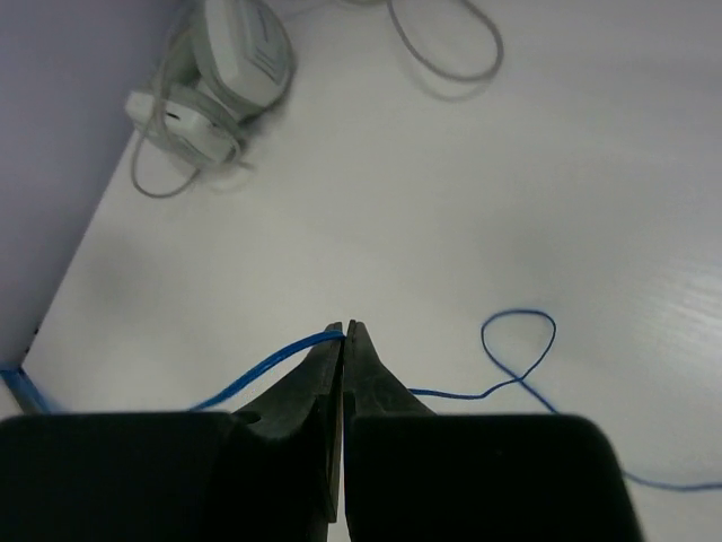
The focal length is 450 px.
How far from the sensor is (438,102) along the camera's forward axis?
13.68 inches

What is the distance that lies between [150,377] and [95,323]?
0.462ft

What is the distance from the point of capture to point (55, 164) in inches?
23.56

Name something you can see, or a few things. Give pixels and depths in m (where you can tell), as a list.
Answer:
- cable (265,364)
- table (521,340): 0.270 m

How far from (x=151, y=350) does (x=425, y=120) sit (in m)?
0.35

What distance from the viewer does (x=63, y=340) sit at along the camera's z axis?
1.833 feet

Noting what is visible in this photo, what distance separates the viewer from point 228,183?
0.46 metres

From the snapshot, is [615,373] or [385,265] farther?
[385,265]

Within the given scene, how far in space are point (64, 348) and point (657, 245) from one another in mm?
627

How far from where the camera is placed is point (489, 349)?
279 mm

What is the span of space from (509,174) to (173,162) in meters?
0.40

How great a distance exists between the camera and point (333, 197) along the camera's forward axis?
379 mm

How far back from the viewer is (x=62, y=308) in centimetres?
57.9

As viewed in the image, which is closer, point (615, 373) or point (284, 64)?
point (615, 373)

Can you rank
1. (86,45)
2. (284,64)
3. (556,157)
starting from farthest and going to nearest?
1. (86,45)
2. (284,64)
3. (556,157)

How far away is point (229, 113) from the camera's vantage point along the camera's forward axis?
411 millimetres

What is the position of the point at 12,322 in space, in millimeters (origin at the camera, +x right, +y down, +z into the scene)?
(-499, 68, 628)

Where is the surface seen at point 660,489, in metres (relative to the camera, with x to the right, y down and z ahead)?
(0.147, 0.106, 0.218)
